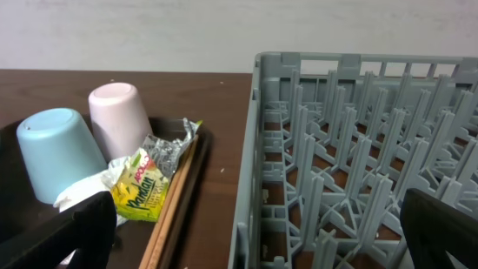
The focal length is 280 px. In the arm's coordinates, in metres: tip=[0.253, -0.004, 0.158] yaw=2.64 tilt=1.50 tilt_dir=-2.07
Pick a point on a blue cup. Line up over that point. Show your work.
Blue cup: at (63, 156)
Going straight down, the gripper lands: below the picture
Error right in the picture ≈ -0.196 m
Error up in the picture ≈ 0.154 m
Picture right, in the arm's axes = (cos(yaw), sin(yaw)) = (cos(2.64), sin(2.64)) = (-0.877, 0.481)
Picture up, in the arm's axes = (-sin(yaw), cos(yaw)) = (-0.481, -0.877)
Move = error right × picture right + error up × picture up = -0.196 × (-0.877, 0.481) + 0.154 × (-0.481, -0.877) = (0.098, -0.229) m
Target = tip + move = (0.253, -0.004) + (0.098, -0.229) = (0.351, -0.233) m
Distance to move = √(0.098² + (-0.229)²) = 0.249 m
Lined up before moving (within 0.02 m)? 0.249 ≥ 0.02, so no
